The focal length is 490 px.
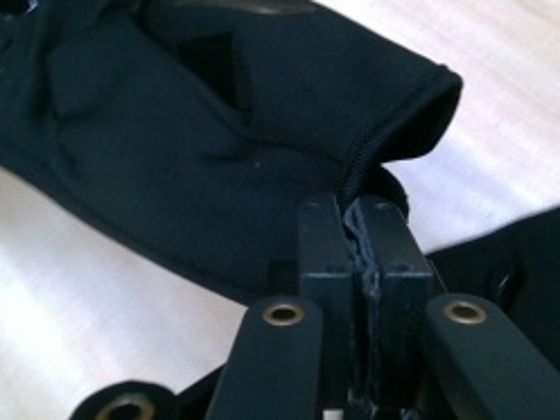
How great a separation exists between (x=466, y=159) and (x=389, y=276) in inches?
5.60

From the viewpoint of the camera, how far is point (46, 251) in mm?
208

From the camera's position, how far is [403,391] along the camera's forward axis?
0.079 meters

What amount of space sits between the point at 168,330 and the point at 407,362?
0.428 feet

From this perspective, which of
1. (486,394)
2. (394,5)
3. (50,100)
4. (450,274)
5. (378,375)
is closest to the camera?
(486,394)

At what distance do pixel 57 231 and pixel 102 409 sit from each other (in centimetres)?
17.1

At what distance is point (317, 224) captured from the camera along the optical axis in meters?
0.092

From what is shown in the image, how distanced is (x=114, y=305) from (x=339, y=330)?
0.463ft

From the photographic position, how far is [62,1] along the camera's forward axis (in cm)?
14.6

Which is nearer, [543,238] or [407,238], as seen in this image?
[407,238]

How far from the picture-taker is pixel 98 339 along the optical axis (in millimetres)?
192

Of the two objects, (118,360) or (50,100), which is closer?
(50,100)

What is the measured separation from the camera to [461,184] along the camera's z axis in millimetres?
197

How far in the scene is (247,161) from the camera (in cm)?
12.2

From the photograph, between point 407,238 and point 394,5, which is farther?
point 394,5

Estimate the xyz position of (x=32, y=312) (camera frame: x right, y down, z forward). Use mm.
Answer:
(-98, 41, 200)

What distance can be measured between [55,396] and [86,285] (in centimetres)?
4.2

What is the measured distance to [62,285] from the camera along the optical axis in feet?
0.663

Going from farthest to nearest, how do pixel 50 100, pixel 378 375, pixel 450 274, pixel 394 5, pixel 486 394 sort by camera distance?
pixel 394 5 > pixel 450 274 > pixel 50 100 > pixel 378 375 > pixel 486 394

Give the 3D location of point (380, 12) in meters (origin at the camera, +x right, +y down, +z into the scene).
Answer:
(0.049, -0.095, 0.232)

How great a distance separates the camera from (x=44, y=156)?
0.452 feet

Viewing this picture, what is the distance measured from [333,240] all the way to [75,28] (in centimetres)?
10.9

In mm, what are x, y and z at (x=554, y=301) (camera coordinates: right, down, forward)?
(97, 32, 170)
